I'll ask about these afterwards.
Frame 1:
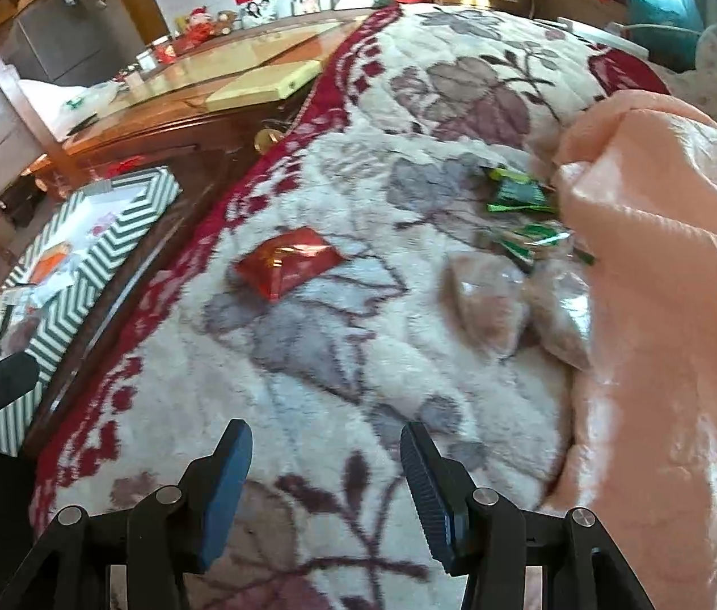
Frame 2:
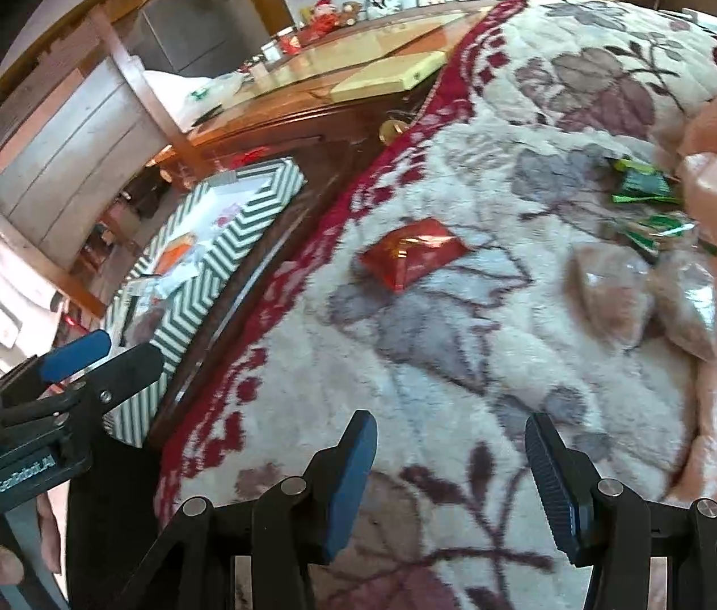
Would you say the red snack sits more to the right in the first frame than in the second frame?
no
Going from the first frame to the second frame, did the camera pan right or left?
left
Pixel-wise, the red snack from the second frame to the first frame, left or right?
left
